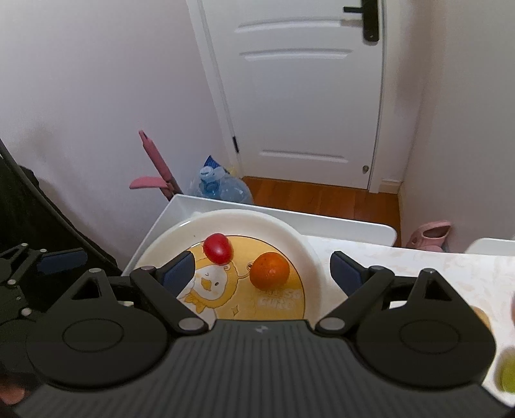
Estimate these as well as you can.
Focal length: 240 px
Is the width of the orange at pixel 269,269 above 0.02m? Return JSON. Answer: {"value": true}
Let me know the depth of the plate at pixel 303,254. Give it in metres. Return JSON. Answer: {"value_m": 0.227}
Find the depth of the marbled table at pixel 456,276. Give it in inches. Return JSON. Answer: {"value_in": 7.6}
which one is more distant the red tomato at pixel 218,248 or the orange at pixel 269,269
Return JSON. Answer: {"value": "red tomato"}
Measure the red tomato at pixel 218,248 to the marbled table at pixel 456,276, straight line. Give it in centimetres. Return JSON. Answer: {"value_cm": 27.3}
